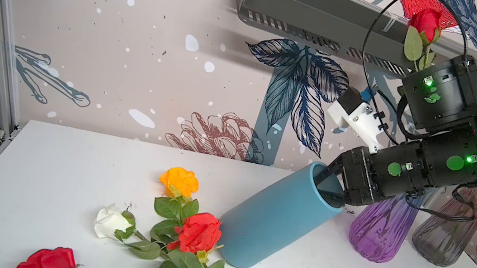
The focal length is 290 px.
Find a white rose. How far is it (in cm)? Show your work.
Pixel: (111, 222)
Opposite edges: (95, 231), (121, 214)
Size in pixels = √((121 - 95)² + (231 - 214)²) = 31 px
Physical size ≈ 4.5 cm
Depth = focal length × physical size / size in pixels = 290 × 4.5 / 31 = 42.1 cm
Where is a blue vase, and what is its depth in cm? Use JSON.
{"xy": [289, 208], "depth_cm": 41.0}
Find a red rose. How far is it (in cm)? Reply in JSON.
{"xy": [200, 233], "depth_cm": 43.8}
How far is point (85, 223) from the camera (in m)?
0.472
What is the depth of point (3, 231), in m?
0.416
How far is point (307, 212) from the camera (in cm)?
39.8
